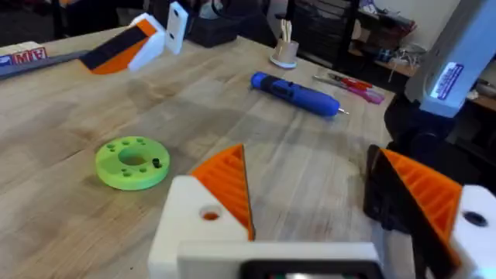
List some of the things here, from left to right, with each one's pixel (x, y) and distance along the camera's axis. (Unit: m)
- green plastic ring: [129, 163], 0.369 m
- blue electric screwdriver: [319, 103], 0.599 m
- pink handled tool: [368, 94], 0.767 m
- small black screw: [473, 218], 0.089 m

